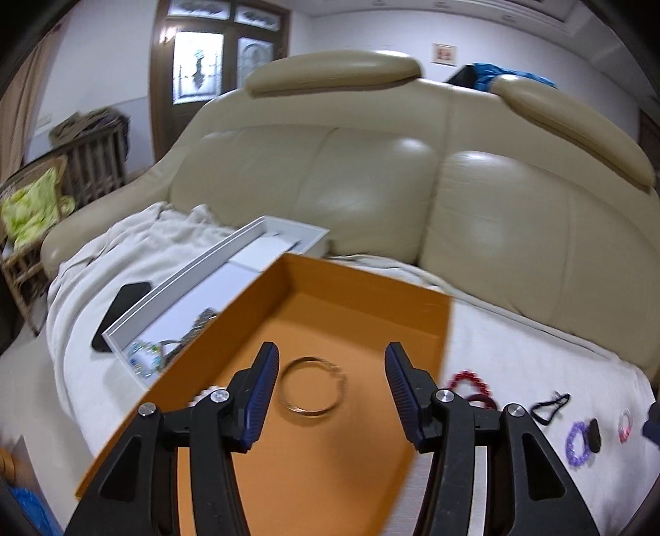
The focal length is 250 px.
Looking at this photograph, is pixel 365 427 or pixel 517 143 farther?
pixel 517 143

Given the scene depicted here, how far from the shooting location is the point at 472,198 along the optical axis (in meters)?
0.354

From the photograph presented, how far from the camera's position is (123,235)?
0.471m

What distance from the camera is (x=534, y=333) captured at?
28.0 cm

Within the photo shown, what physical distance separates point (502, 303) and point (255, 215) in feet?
1.549

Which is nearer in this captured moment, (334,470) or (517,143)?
(334,470)

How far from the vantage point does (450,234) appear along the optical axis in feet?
1.225

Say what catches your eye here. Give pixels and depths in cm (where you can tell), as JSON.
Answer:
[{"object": "orange box", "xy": [367, 297], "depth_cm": 27.8}, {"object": "thin metal bangle", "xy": [312, 386]}]

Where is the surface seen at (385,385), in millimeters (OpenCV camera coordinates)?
(53, 97, 222)

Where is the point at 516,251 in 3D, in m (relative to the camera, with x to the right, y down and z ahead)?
(0.285, -0.048, 0.308)

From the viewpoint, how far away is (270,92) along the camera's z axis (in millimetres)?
577

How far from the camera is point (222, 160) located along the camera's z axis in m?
0.545

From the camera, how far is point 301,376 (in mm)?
231

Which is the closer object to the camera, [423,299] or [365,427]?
[365,427]

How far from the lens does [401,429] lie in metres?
0.187

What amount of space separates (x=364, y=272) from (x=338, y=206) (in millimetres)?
205

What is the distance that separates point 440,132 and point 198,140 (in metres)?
0.702

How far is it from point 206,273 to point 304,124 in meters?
0.433
